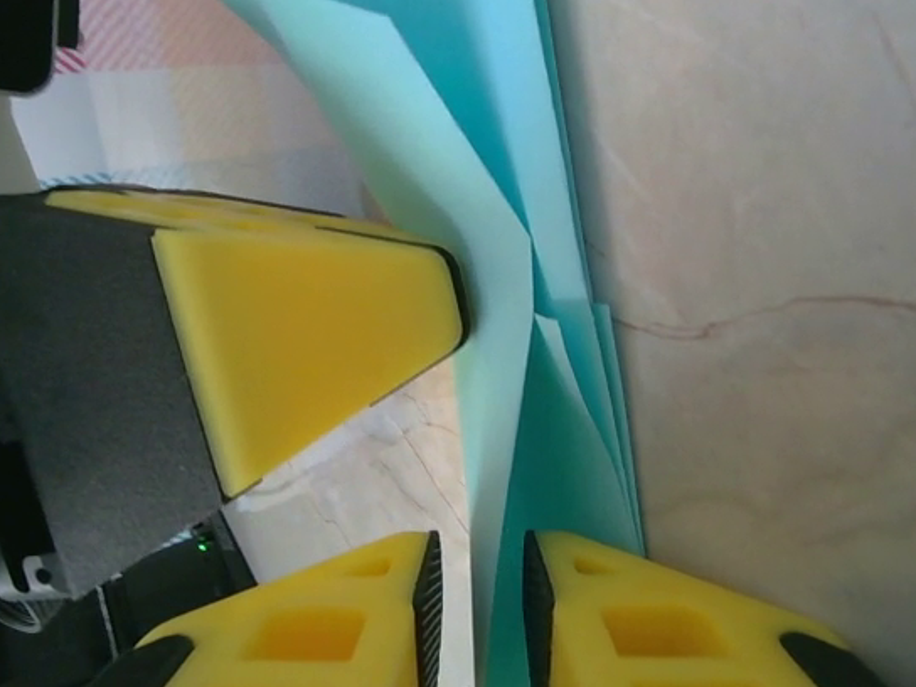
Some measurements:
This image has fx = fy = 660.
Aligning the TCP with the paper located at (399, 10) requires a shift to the left.
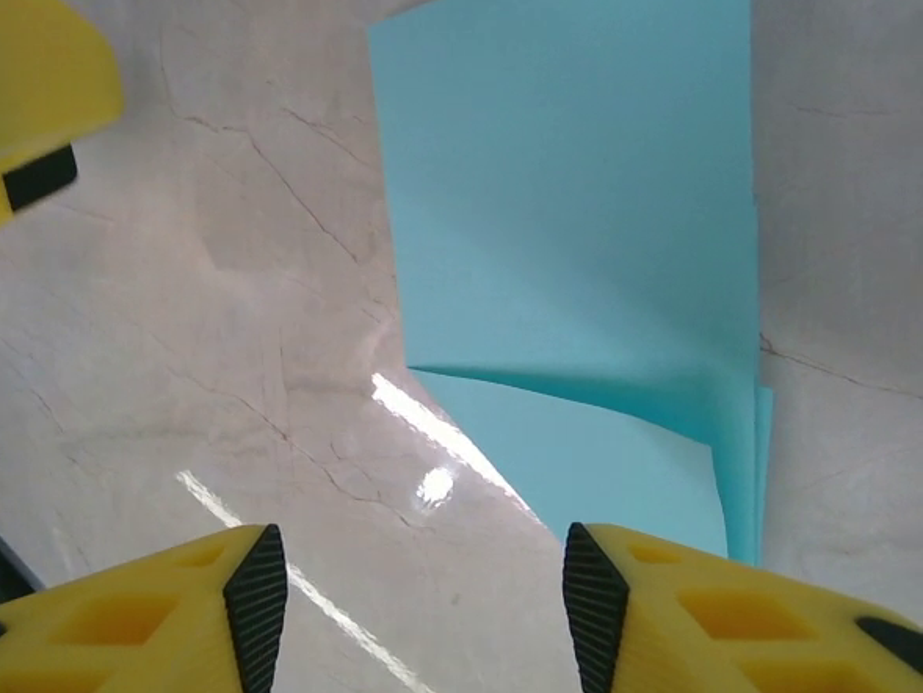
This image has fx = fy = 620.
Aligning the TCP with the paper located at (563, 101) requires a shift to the right.
